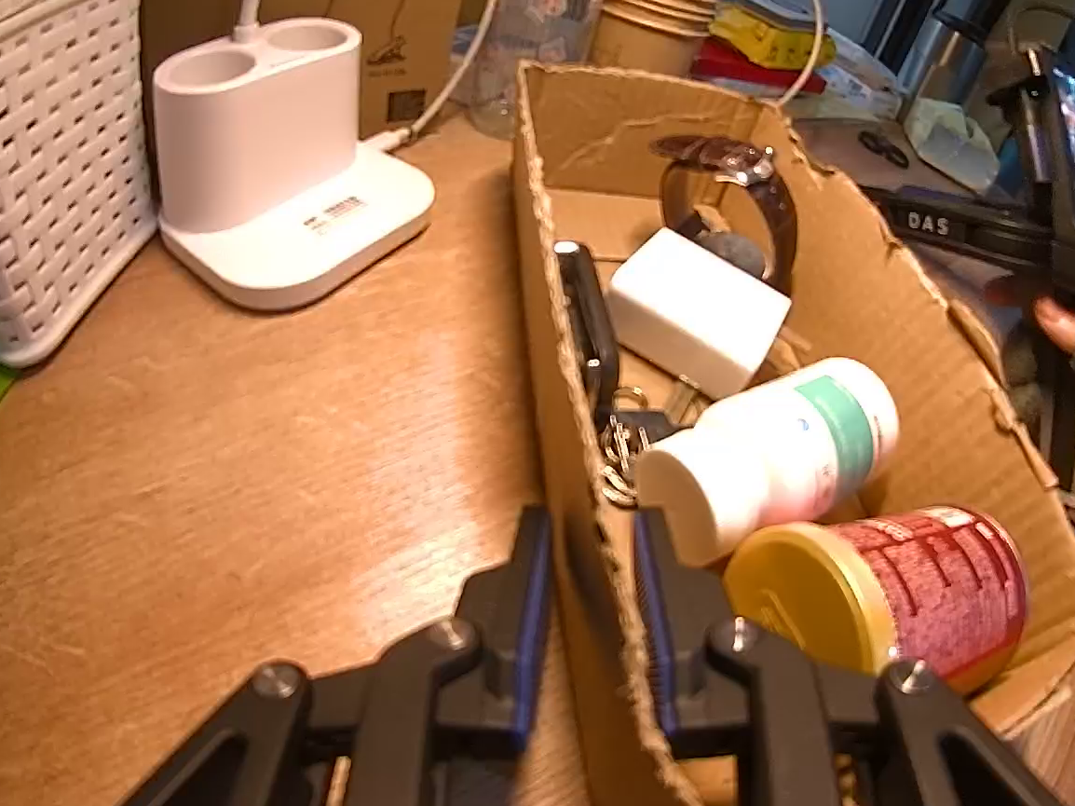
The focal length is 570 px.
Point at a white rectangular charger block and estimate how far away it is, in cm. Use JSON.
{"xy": [700, 318], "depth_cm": 18.3}
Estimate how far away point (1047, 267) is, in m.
0.168
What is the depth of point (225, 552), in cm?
12.3
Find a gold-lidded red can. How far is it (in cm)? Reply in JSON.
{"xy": [928, 587], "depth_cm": 9.5}
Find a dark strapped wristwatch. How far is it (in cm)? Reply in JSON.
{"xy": [716, 157], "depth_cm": 19.3}
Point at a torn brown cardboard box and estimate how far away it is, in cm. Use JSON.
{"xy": [587, 175], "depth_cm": 26.3}
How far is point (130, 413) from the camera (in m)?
0.137
